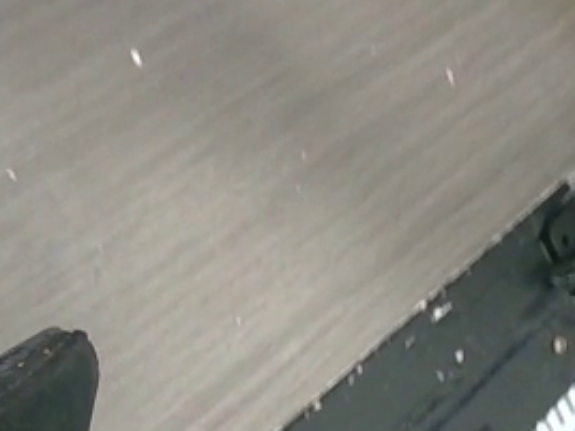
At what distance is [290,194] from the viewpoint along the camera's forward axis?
43.6 centimetres

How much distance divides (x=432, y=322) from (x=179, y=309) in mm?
149

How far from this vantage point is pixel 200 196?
41.4 cm

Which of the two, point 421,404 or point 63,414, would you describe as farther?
point 421,404

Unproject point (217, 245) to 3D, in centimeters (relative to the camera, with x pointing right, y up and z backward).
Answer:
(-3.3, -1.5, -41.5)

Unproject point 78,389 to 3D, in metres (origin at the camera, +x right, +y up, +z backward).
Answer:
(-0.035, -0.029, -0.143)

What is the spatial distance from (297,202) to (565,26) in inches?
9.21

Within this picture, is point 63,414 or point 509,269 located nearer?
point 63,414

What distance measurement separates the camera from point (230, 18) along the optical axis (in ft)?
1.41

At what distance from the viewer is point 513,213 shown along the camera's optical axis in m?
0.50

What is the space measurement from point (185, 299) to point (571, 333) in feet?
0.83

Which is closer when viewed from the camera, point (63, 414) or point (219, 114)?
point (63, 414)

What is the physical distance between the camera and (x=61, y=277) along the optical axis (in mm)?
380

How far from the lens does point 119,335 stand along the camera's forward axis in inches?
15.32

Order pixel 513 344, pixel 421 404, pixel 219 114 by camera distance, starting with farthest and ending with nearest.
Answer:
pixel 513 344 > pixel 421 404 > pixel 219 114

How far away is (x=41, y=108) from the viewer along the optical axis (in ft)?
1.26

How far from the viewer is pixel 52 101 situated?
0.39 metres

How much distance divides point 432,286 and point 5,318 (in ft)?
0.74

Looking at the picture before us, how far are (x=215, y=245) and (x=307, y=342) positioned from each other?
7.0 cm

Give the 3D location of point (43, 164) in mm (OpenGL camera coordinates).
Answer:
(-107, 22, -382)

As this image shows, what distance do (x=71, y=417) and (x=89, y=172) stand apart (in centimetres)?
26.1

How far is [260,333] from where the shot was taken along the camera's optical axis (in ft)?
1.38

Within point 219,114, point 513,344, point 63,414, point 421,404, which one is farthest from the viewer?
point 513,344
